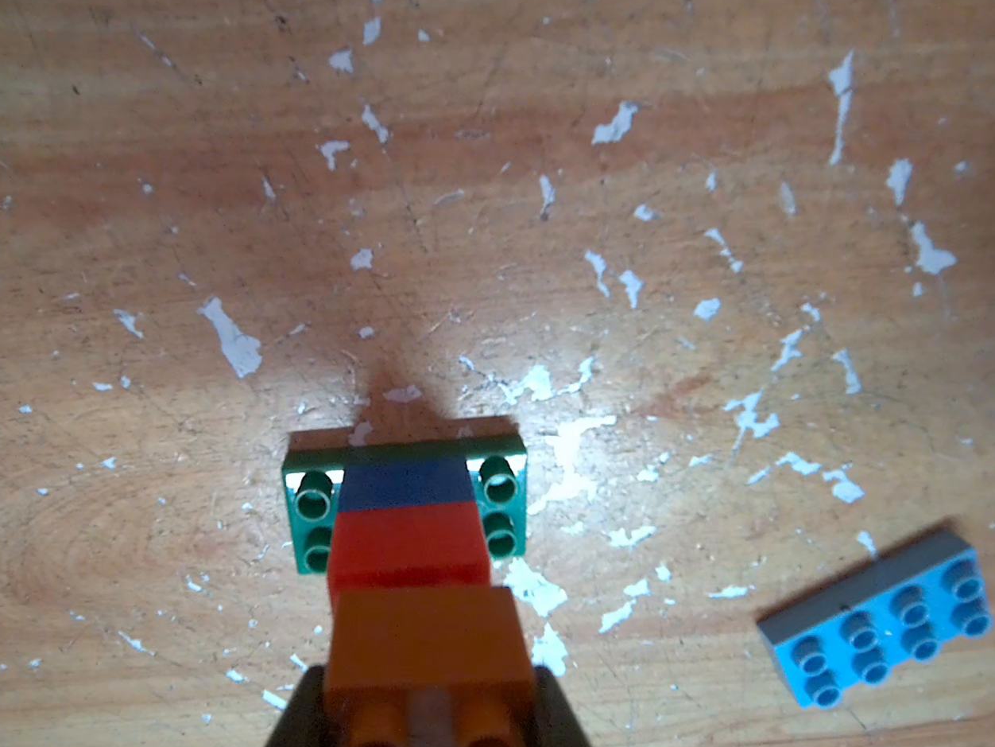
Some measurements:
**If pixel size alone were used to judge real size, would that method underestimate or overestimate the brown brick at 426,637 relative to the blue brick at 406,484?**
overestimate

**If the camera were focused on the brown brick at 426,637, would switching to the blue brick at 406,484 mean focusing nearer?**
no

